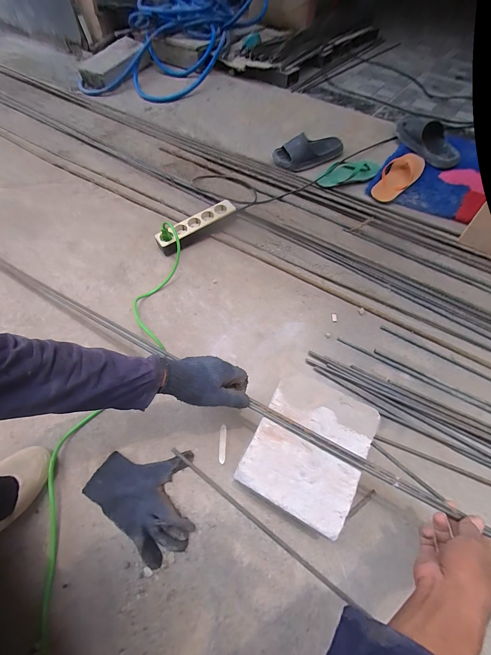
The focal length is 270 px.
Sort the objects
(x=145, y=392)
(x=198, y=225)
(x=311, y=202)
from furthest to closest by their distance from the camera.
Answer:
1. (x=311, y=202)
2. (x=198, y=225)
3. (x=145, y=392)

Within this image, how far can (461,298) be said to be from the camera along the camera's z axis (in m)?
0.719

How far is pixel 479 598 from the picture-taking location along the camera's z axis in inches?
10.12

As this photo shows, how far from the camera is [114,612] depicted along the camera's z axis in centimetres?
38.9

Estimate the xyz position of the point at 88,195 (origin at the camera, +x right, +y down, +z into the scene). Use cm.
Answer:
(-54.4, -45.7, 94.4)

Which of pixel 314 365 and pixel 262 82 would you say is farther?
pixel 262 82

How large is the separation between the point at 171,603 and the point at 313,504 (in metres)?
0.251

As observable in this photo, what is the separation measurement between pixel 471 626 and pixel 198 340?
55.1 cm

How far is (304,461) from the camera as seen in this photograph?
1.327 feet

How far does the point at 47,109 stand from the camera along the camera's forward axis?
144.8 centimetres

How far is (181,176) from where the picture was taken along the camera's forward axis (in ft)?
3.381

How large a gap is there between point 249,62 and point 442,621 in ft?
6.724

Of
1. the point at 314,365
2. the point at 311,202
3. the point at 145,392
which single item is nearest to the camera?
the point at 145,392

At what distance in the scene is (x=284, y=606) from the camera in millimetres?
396

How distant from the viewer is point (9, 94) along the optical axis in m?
1.499

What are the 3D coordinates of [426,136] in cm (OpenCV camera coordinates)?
(68.7, -72.1, 103.2)

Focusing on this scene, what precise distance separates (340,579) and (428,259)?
0.802 meters

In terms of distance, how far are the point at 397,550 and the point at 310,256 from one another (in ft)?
2.169

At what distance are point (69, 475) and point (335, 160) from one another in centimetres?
126.3

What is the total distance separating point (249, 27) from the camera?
5.001ft

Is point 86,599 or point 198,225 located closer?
point 86,599

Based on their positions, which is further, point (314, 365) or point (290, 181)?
point (290, 181)

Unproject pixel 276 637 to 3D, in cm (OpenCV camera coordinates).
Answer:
(4.4, 43.1, 37.9)
